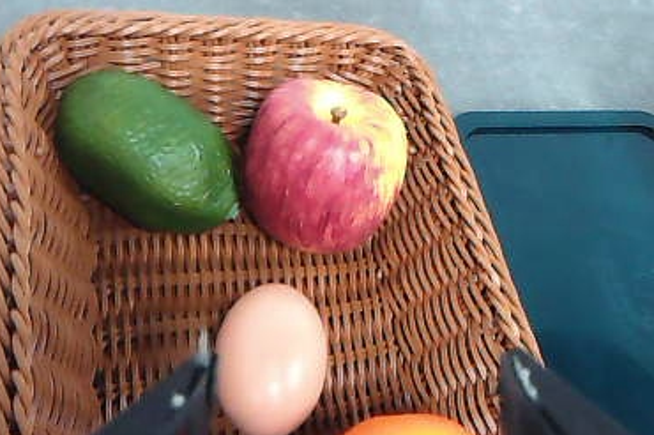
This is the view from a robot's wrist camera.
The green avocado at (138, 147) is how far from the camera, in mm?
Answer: 322
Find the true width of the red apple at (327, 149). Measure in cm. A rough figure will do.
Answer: 7
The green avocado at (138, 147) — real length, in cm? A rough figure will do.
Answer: 8
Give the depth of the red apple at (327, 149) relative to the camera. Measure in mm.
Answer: 324
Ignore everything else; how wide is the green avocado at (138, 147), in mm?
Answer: 55
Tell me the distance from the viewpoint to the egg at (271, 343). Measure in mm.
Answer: 302
